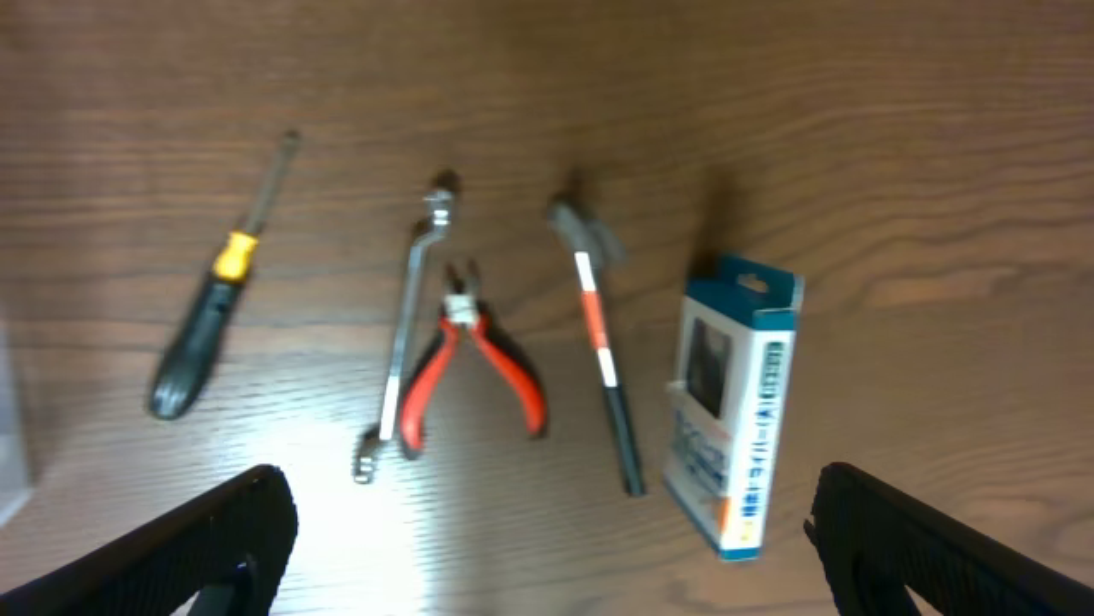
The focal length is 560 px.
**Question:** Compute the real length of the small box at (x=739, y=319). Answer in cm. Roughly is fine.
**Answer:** 15 cm, roughly.

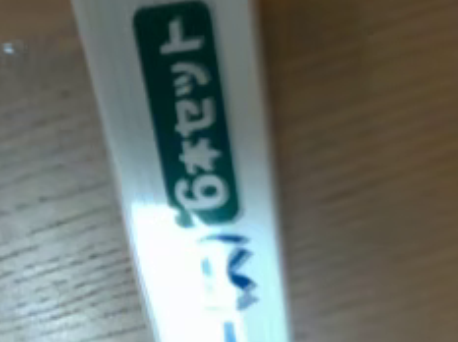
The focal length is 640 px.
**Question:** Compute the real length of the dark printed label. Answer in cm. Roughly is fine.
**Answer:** 3 cm, roughly.

